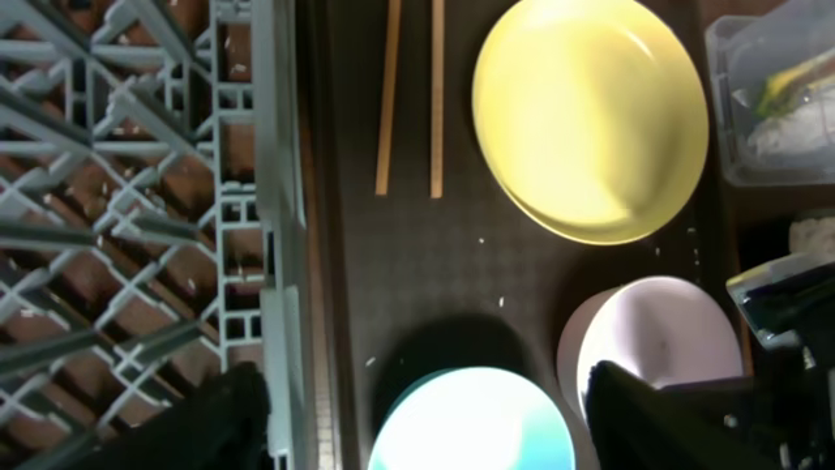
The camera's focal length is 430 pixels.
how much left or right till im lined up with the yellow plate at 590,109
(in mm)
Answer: For the yellow plate at 590,109: 125 mm right.
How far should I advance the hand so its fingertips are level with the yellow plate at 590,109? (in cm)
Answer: 25.0 cm along the approach axis.
